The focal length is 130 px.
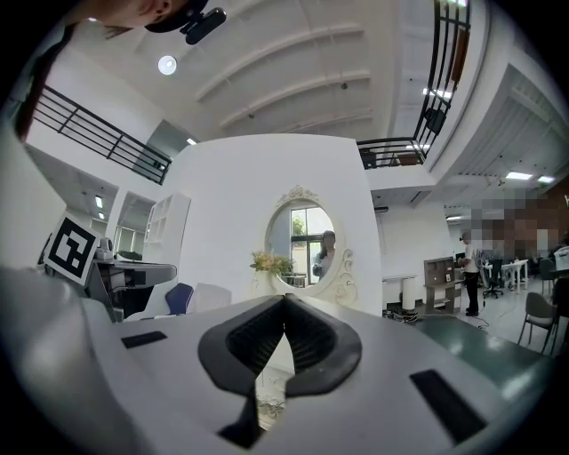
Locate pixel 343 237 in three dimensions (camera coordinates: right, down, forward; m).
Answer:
(0.328, 0.046, 0.702)

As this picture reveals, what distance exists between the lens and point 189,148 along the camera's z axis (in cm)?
225.1

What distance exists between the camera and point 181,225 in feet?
4.690

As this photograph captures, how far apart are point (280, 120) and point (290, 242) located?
4.962 meters

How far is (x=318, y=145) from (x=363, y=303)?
1.129 m

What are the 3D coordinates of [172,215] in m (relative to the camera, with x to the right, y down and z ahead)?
(-1.329, -0.167, 1.334)

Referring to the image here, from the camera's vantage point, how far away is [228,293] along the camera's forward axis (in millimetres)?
945

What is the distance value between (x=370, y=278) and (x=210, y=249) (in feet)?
4.128

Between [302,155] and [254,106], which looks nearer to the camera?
[302,155]

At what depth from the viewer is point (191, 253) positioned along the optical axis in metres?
1.273

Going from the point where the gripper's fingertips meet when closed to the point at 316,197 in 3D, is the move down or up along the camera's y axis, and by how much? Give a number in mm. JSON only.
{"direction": "up", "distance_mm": 252}

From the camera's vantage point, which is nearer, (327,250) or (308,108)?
(327,250)

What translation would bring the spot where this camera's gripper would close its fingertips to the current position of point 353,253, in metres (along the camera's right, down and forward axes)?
(0.383, 0.079, 0.568)

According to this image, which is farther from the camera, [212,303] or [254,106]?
[254,106]

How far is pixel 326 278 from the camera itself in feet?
2.221

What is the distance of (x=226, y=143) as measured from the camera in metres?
1.575

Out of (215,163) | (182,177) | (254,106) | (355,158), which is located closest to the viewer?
(355,158)

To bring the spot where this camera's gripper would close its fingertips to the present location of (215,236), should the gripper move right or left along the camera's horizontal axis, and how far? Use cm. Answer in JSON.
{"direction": "left", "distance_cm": 62.0}

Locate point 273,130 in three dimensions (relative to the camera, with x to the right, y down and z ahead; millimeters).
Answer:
(-395, -3711, 4333)

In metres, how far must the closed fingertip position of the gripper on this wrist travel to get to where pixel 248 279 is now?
0.881

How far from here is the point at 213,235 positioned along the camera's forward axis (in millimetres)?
1166

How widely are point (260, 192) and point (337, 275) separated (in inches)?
32.00

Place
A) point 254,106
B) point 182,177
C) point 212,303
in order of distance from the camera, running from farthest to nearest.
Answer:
1. point 254,106
2. point 182,177
3. point 212,303

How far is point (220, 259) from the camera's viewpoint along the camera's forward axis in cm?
106.3

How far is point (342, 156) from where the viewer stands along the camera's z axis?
0.849 meters

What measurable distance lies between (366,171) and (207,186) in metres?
2.559

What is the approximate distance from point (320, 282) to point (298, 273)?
0.504 ft
